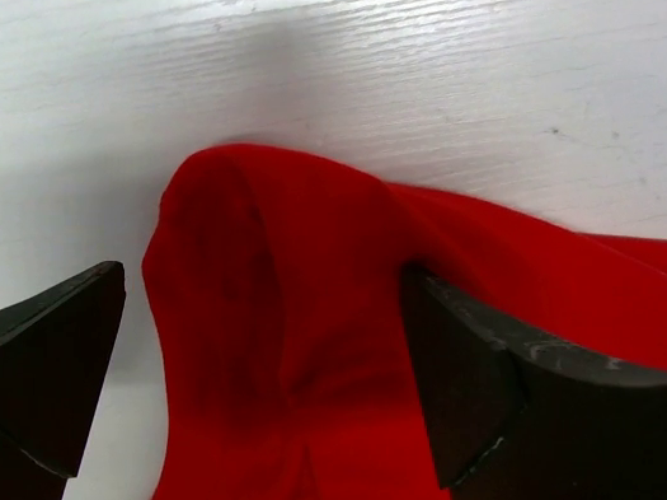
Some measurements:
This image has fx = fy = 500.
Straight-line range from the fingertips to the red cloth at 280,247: 1.1 cm.
